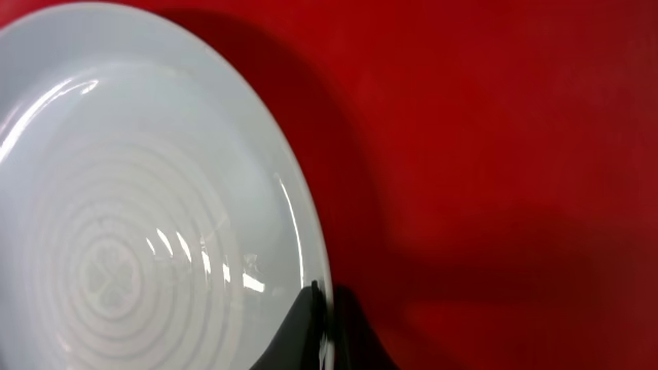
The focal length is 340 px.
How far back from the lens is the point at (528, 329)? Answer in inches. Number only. 3.4
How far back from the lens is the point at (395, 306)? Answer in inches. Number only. 3.9
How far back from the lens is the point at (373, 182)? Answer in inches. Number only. 3.9
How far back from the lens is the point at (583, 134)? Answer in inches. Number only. 3.3
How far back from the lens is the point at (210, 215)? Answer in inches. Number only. 4.2
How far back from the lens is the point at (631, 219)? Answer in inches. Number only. 3.2
